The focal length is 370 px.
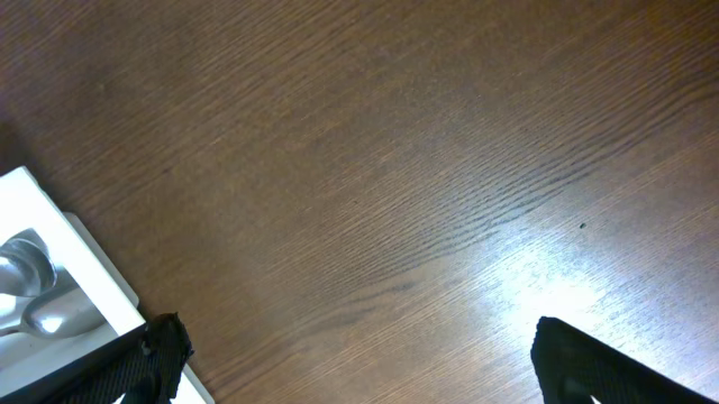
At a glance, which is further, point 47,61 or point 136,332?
point 47,61

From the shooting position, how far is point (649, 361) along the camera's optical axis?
0.312 meters

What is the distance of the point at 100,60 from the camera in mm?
235

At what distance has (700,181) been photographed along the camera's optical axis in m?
0.281

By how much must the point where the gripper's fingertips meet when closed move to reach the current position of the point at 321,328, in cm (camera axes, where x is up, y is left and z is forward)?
(-6.5, 2.7, 19.0)

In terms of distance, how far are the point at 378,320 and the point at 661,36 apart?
292 mm

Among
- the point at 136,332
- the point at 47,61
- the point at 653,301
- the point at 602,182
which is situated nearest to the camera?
the point at 136,332

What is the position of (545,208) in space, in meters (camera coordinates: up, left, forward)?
(-0.006, -0.144, 0.277)

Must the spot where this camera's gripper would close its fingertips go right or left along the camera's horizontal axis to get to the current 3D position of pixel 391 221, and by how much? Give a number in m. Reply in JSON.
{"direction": "right", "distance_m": 0.026}

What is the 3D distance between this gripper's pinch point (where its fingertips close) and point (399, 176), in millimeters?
180

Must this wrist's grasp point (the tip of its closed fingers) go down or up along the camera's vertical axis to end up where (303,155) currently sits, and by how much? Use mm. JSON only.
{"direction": "up", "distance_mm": 67}

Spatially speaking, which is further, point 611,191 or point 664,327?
point 664,327

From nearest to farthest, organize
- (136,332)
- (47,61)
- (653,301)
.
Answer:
(136,332), (47,61), (653,301)

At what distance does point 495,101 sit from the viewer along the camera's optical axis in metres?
0.258

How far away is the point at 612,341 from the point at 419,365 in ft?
0.545

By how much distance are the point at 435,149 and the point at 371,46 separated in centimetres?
8.4

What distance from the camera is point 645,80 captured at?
0.262m

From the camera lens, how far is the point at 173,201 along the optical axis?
256 millimetres

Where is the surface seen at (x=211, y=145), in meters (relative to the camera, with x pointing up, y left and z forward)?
(0.038, 0.100, 0.251)

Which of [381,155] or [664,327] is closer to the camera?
[381,155]

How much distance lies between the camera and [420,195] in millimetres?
268

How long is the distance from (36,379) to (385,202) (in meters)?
0.274

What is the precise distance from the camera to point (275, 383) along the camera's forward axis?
291 mm

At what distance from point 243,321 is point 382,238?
0.125m

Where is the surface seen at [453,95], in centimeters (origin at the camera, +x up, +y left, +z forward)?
(7.4, -6.8, 25.5)

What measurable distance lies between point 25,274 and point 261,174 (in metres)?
0.167

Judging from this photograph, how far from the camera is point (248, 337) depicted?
0.282 m
